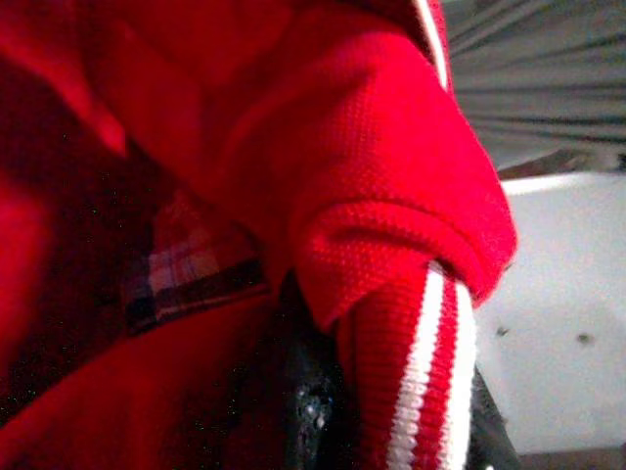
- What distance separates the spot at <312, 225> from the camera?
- It's 6.0 centimeters away.
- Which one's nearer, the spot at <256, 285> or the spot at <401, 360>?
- The spot at <401, 360> is nearer.
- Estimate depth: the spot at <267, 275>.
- Maybe 10.3 centimeters.
